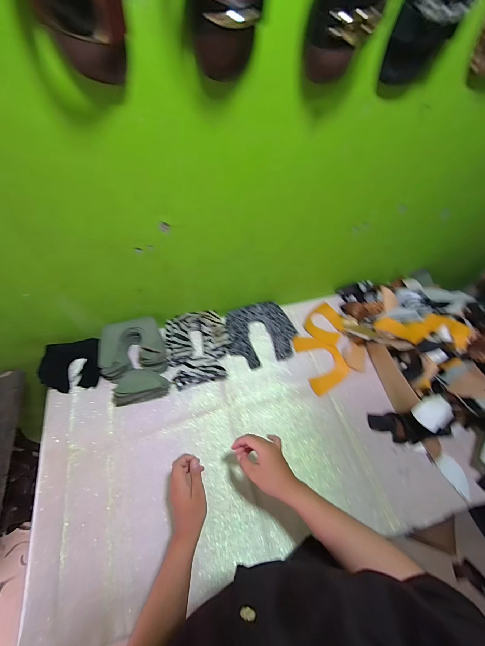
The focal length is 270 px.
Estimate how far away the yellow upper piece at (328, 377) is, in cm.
74.7
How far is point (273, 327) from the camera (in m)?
0.752
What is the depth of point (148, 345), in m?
0.677
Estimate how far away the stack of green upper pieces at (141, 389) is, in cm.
64.9
